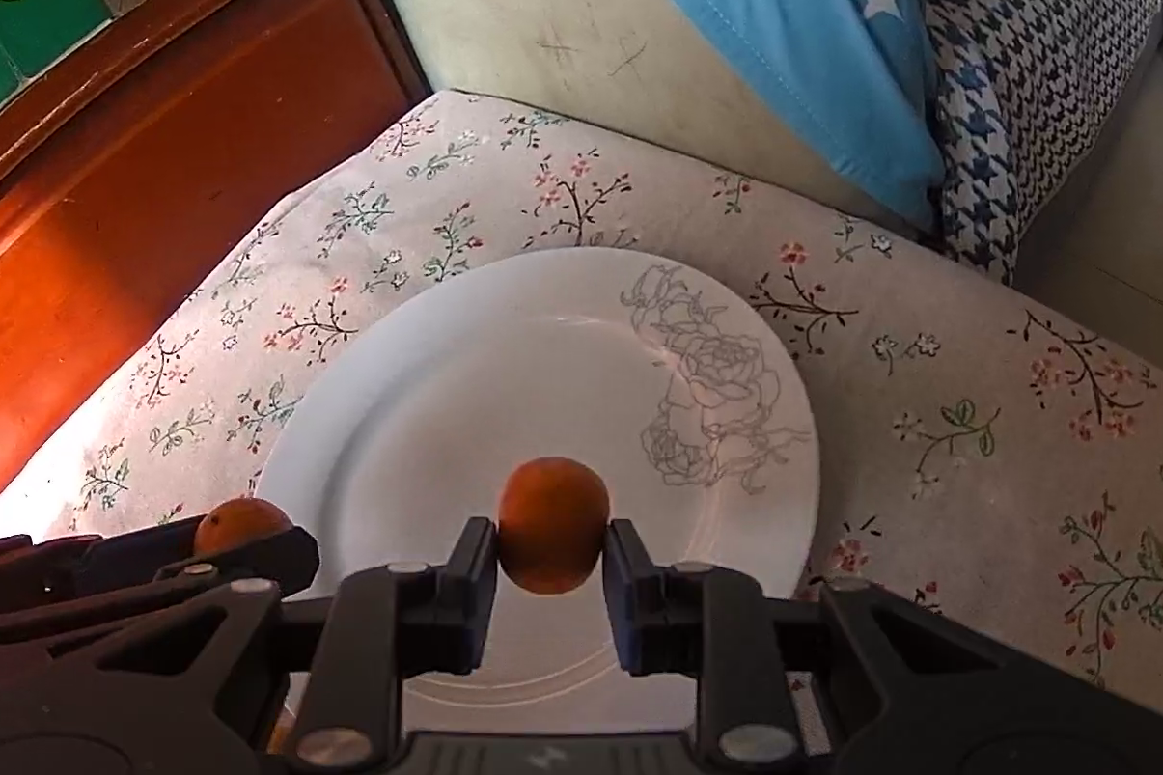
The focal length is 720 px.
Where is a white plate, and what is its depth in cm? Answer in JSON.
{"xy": [616, 360], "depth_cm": 25.7}
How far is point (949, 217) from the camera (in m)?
0.289
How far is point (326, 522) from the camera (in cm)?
25.4
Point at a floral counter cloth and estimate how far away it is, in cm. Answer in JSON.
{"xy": [1013, 474], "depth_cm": 18.2}
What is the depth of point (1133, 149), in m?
0.646
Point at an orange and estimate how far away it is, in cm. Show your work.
Location: (552, 517)
Endpoints: (553, 457), (553, 594)
Span in pixels = 594 - 457 = 137 px
True span ~ 2.7 cm
Depth = focal length * true span / span in pixels = 720 * 2.7 / 137 = 14.2 cm
